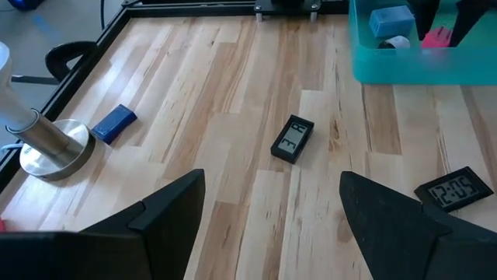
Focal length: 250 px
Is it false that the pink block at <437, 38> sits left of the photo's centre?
yes

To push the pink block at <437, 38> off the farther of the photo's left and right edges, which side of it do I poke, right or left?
right

